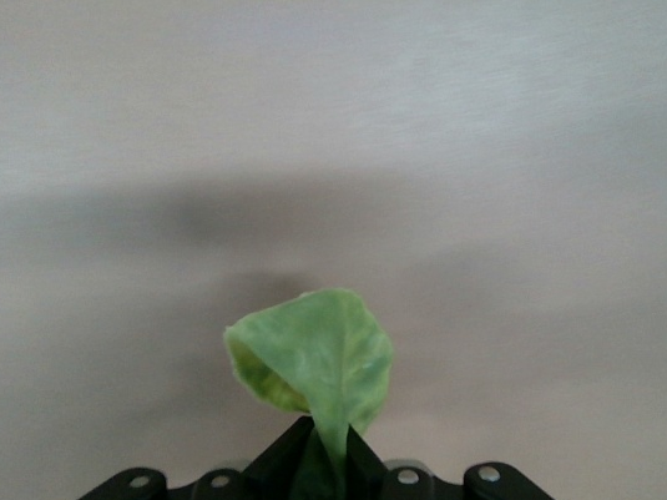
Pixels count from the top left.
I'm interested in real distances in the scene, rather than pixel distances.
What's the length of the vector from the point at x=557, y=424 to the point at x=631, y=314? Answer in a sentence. A straight line from the point at x=557, y=424 to the point at x=631, y=314 would be 61 millimetres long.
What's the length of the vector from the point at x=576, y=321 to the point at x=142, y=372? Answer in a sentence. A straight line from the point at x=576, y=321 to the point at x=142, y=372 would be 198 millimetres long.
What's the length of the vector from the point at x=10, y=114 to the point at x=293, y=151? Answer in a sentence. A straight line from the point at x=10, y=114 to the point at x=293, y=151 would be 117 millimetres long.
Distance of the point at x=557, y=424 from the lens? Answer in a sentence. The camera is separated from the point at x=557, y=424 by 218 millimetres.
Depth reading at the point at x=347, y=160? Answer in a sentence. The camera sees the point at x=347, y=160 at a depth of 199 millimetres.
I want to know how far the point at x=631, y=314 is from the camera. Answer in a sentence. In camera coordinates, the point at x=631, y=314 has a depth of 206 millimetres.
